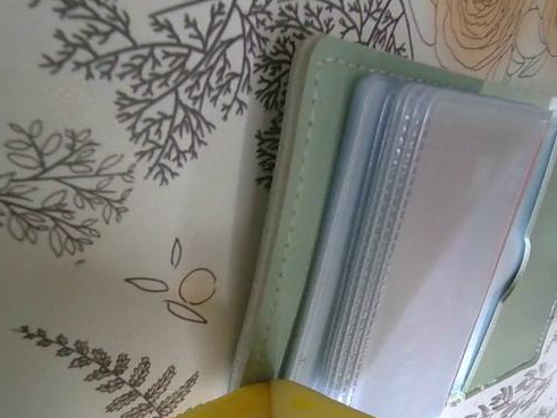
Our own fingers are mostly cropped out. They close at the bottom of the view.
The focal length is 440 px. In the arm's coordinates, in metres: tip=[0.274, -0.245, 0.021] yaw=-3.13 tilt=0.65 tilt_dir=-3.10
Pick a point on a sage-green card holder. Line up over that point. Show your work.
Sage-green card holder: pixel (329, 65)
Where the gripper would land: (255, 388)
Error right in the image: about 0.012 m
Error up in the image: about 0.066 m
Image right, in the arm's axes = (cos(yaw), sin(yaw)) = (cos(-3.13), sin(-3.13)) = (-1.000, -0.012)
Image up, in the arm's axes = (-sin(yaw), cos(yaw)) = (0.012, -1.000)
Move = error right * image right + error up * image up = 0.012 * (-1.000, -0.012) + 0.066 * (0.012, -1.000) = (-0.011, -0.066) m
Target = tip + move = (0.274, -0.245) + (-0.011, -0.066) = (0.263, -0.311) m
Distance to move = sqrt((-0.011)^2 + (-0.066)^2) = 0.067 m
Lined up to begin with (within 0.02 m)? 0.067 >= 0.02, so no
